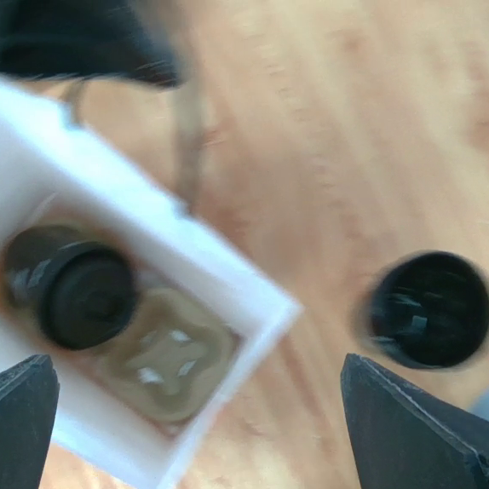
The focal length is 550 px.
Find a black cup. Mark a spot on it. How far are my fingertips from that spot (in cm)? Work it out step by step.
Where the fingertips would meet: pixel (197, 368), depth ≈ 14.9 cm
Black cup: pixel (68, 278), depth ≈ 40.7 cm
Forward = object depth - fingertip depth = 40.7 - 14.9 = 25.8 cm
Right of the fingertips ≈ -9.7 cm
Down from the fingertips ≈ -3.7 cm
Distance = √(forward² + right² + down²) = √(25.8² + (-9.7)² + (-3.7)²) = 27.8 cm
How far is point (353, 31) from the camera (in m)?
0.560
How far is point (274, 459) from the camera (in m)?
0.511
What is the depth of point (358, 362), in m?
0.137
